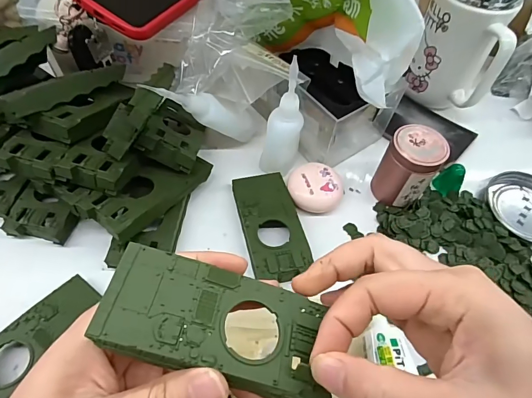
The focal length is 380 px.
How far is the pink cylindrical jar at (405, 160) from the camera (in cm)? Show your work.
Endpoints: (430, 127), (391, 205)
Real size ~ 7.6 cm
Apparent size = sqrt((430 - 391)**2 + (205 - 127)**2) = 87 px
Distance from the camera = focal length * real size / apparent size = 380 * 7.6 / 87 = 33.2 cm
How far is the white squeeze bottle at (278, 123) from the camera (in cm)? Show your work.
Endpoints: (296, 55), (270, 172)
Real size ~ 10.1 cm
Apparent size = sqrt((296 - 270)**2 + (172 - 55)**2) = 120 px
Distance from the camera = focal length * real size / apparent size = 380 * 10.1 / 120 = 32.0 cm
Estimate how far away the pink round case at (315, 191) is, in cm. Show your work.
Endpoints: (287, 187), (343, 187)
Real size ~ 5.0 cm
Apparent size = 343 - 287 = 56 px
Distance from the camera = focal length * real size / apparent size = 380 * 5.0 / 56 = 33.9 cm
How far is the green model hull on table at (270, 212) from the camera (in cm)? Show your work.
Endpoints: (259, 175), (287, 281)
Real size ~ 9.1 cm
Apparent size = sqrt((287 - 259)**2 + (281 - 175)**2) = 110 px
Distance from the camera = focal length * real size / apparent size = 380 * 9.1 / 110 = 31.4 cm
